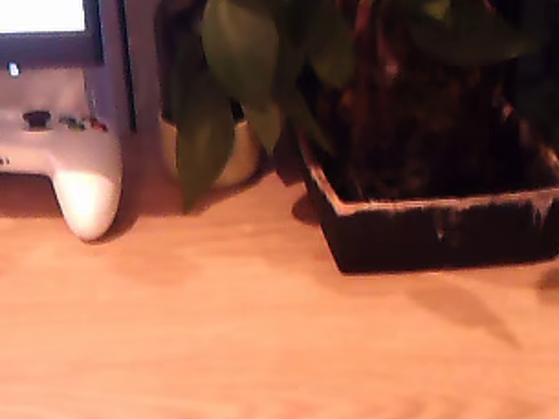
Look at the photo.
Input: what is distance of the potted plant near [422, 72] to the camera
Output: 0.482 m.
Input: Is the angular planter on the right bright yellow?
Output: No, it's dark, almost black.
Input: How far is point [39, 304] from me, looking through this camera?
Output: 0.400 m.
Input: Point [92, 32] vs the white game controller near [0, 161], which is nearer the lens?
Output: Point [92, 32].
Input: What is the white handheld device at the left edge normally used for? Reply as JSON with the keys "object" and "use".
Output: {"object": "game controller", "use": "playing video games"}
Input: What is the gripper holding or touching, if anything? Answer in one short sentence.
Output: No gripper is visible in the photo, and nothing can be seen being held.
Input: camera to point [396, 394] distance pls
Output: 0.347 m.
